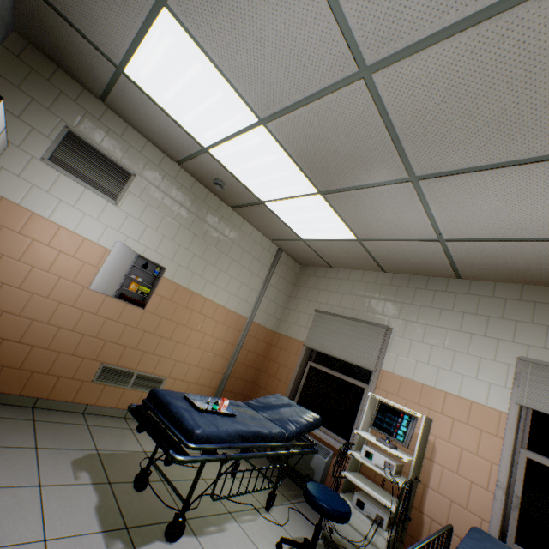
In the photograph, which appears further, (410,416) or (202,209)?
(202,209)

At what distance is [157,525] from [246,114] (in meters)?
3.40

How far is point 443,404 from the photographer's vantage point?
3.15 metres

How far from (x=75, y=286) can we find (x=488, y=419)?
15.4 feet

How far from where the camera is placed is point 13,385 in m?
2.82

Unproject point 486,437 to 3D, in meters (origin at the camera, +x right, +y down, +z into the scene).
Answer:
(2.17, 1.66, 2.81)

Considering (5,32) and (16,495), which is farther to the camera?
(5,32)

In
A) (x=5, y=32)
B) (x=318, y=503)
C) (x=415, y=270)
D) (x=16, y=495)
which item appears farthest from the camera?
(x=415, y=270)

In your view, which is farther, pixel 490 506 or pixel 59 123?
pixel 59 123

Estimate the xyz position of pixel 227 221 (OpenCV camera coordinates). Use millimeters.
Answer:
(-747, -843, 4387)

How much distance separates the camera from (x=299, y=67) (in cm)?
185

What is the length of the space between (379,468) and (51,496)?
2736 mm

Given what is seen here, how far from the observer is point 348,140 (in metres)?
2.25

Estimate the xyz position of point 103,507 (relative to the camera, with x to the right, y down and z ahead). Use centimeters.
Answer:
(-127, 173, 204)

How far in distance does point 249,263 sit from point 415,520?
3848 millimetres

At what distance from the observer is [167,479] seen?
2.23 meters

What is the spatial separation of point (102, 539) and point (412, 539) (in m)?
2.91

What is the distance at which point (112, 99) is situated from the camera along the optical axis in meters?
2.98

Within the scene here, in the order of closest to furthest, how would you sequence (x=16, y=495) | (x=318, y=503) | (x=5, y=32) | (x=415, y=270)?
(x=16, y=495) < (x=318, y=503) < (x=5, y=32) < (x=415, y=270)

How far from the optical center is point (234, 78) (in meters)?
2.13

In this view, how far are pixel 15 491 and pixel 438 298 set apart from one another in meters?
4.52

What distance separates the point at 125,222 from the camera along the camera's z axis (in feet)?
11.1

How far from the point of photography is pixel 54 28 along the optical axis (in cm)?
238
